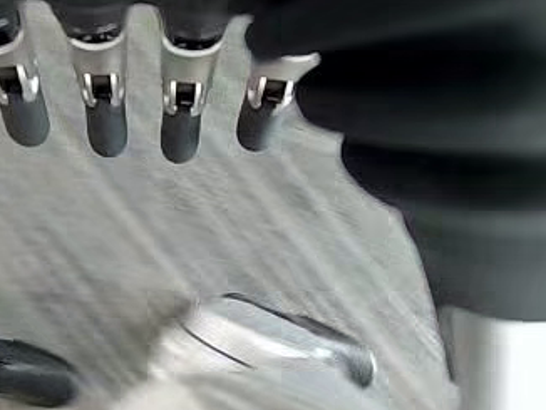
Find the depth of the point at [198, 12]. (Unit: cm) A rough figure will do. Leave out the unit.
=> 8
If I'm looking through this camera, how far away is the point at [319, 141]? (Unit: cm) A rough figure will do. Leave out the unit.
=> 68
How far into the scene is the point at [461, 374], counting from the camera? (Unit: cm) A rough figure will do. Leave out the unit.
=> 9
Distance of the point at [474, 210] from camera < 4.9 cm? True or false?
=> False.
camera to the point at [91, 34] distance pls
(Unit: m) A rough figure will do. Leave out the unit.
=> 0.13
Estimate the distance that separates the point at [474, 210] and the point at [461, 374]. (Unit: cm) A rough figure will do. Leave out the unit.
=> 4
